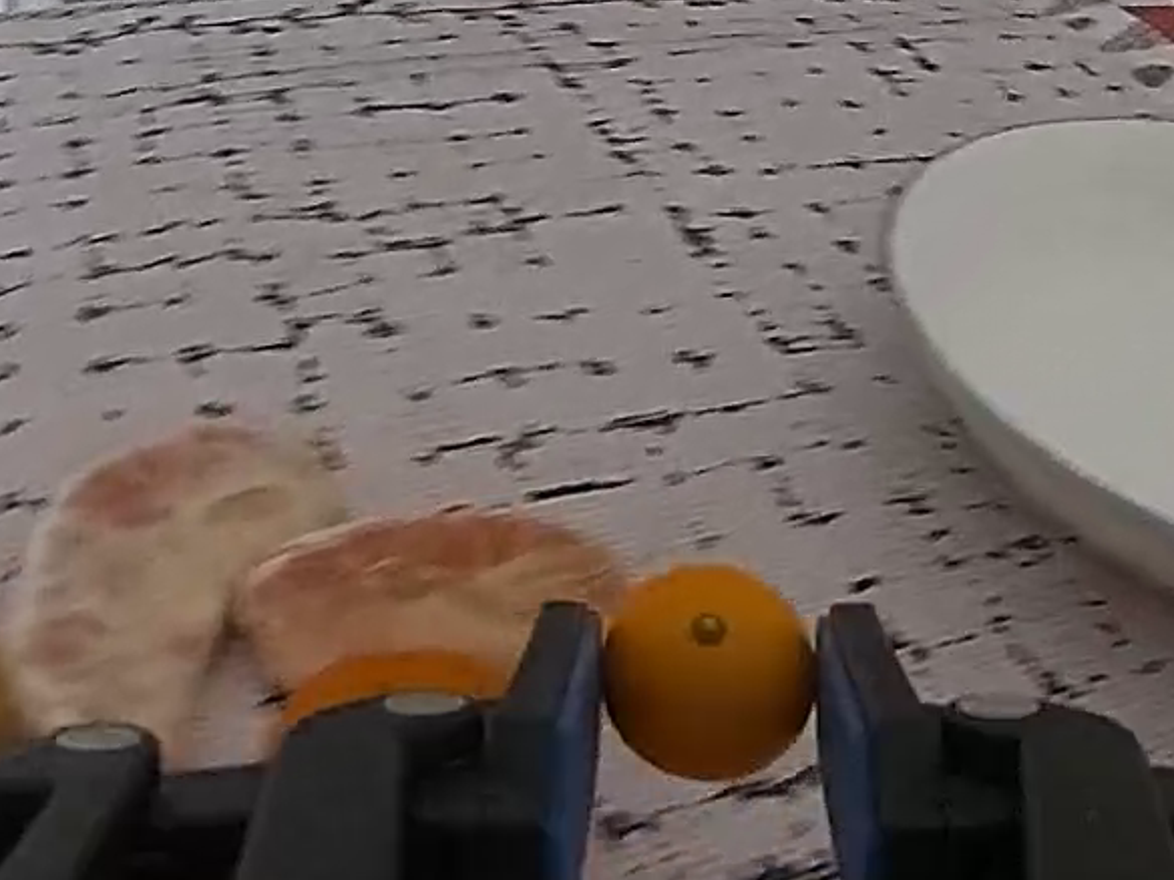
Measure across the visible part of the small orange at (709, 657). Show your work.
Real size ≈ 2.2 cm
Edge pixels: (709, 565), (709, 780)
Size in the image = 780 − 565 = 215 px
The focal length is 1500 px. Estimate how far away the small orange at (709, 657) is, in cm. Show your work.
Depth = focal length × real size ÷ size in the image = 1500 × 2.2 ÷ 215 = 15.3 cm
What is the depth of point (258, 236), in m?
0.368
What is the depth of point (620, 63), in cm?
48.5
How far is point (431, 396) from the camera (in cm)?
32.3
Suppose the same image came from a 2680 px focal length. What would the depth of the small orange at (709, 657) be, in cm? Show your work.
Depth = focal length × real size ÷ size in the image = 2680 × 2.2 ÷ 215 = 27.4 cm
